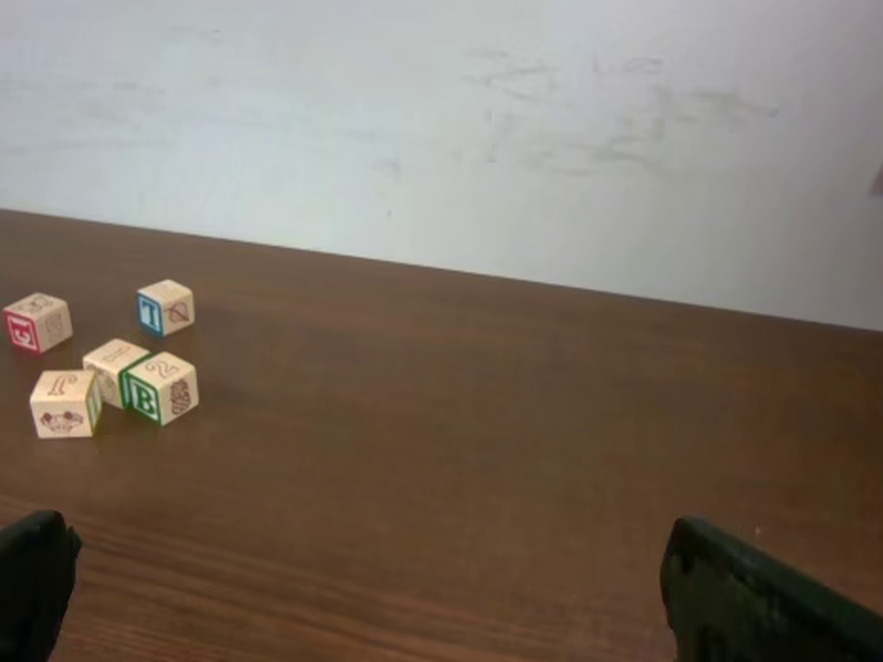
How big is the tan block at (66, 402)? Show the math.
True size ≈ 3.8 cm
Endpoints: (66, 371), (66, 435)
Apparent size = 435 - 371 = 64 px
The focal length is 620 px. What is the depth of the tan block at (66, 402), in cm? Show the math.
Distance = focal length * true size / apparent size = 620 * 3.8 / 64 = 36.8 cm
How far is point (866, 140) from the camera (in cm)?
51.0
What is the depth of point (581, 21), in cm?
50.6
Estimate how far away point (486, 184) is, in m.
0.584
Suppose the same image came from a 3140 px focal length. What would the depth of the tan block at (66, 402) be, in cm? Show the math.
Distance = focal length * true size / apparent size = 3140 * 3.8 / 64 = 186.4 cm
